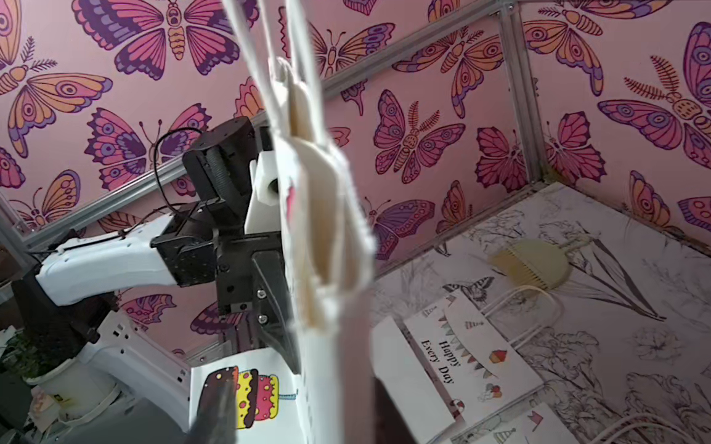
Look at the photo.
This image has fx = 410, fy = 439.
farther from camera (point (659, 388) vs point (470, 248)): Point (470, 248)
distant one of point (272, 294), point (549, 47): Point (549, 47)
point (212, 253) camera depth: 14.6 inches
